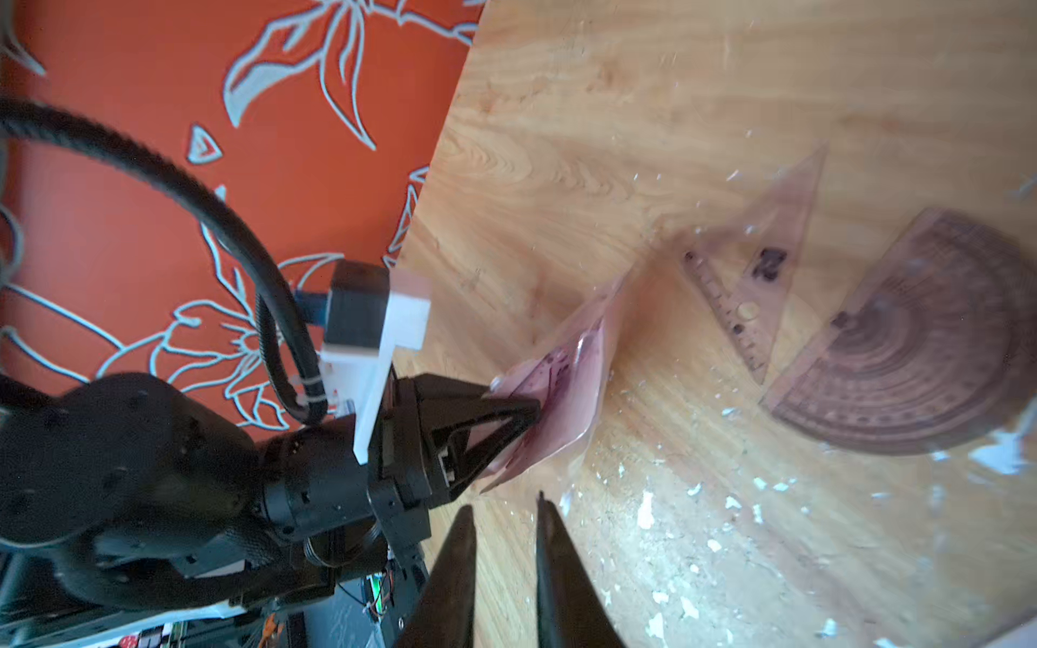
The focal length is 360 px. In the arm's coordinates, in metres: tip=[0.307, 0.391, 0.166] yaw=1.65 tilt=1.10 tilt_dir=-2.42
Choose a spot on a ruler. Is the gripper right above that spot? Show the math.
Ruler: at (747, 309)
Where the gripper would land: (726, 489)
Gap right in the picture ≈ 0.026 m
Gap up in the picture ≈ 0.083 m
Picture right, in the arm's axes = (cos(yaw), sin(yaw)) = (cos(1.65), sin(1.65)) = (-0.079, 0.997)
Picture up, in the arm's axes = (-sin(yaw), cos(yaw)) = (-0.997, -0.079)
Move = gap right × picture right + gap up × picture up = 0.026 × (-0.079, 0.997) + 0.083 × (-0.997, -0.079) = (-0.085, 0.019) m
New position = tip + move = (0.307, 0.391) + (-0.085, 0.019) = (0.222, 0.410) m
Length of the move = √((-0.085)² + 0.019²) = 0.087 m
Lined up (within 0.02 m)? 0.087 ≥ 0.02, so no
